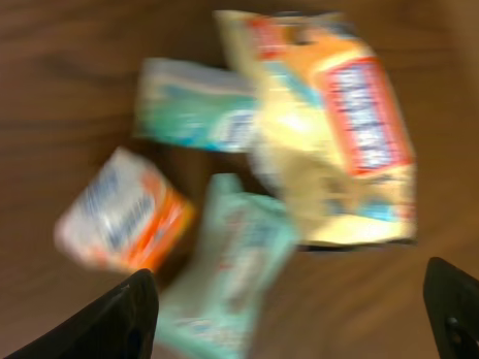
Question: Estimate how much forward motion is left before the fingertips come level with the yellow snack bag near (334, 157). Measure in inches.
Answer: 6.0in

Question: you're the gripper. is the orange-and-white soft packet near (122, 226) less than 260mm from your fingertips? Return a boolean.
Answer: true

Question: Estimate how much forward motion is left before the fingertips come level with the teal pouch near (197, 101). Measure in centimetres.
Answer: 14.9cm

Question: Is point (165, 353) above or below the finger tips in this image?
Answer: below

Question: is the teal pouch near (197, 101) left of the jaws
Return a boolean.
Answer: true

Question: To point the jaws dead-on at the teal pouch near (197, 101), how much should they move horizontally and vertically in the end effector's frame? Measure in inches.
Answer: left: 2.3in / up: 0.8in

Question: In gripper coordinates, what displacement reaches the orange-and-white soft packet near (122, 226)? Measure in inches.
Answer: left: 3.8in / down: 1.7in / forward: 3.8in

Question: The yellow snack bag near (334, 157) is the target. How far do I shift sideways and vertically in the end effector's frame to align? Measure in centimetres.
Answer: right: 3.7cm / down: 2.0cm

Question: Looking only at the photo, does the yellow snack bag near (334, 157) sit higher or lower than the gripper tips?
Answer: higher

